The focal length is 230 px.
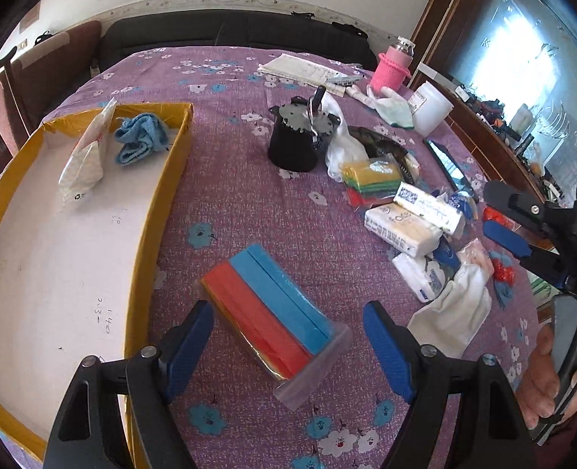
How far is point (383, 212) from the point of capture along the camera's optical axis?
0.669 ft

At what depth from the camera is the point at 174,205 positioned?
0.176 meters

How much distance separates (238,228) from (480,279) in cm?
23.2

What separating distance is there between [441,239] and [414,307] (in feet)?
0.257

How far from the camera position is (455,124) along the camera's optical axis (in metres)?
0.830

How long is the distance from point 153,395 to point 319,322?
108 millimetres

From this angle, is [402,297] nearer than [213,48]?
Yes

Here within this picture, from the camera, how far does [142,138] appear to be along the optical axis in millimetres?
173

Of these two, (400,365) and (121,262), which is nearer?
(400,365)

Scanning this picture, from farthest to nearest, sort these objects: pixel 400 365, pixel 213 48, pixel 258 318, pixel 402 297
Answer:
pixel 213 48 → pixel 402 297 → pixel 258 318 → pixel 400 365

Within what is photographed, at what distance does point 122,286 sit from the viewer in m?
0.127

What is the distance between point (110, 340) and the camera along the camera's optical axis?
0.345 feet

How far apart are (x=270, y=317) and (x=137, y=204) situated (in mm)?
143

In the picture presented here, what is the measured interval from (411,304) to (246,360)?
0.145 m

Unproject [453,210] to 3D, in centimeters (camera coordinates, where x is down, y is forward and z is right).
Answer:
(-2.3, 16.9, 14.8)

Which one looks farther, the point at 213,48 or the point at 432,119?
the point at 213,48

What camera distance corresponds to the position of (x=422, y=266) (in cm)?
17.4

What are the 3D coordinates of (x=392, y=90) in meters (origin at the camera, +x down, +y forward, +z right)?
(-0.301, 0.381, 0.216)

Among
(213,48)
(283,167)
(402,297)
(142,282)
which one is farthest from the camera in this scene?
(213,48)

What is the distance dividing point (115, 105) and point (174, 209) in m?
0.152

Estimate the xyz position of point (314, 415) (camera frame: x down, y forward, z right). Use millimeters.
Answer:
(116, 115, 17)

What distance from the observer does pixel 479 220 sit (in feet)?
0.982

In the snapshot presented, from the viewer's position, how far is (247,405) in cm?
11.1
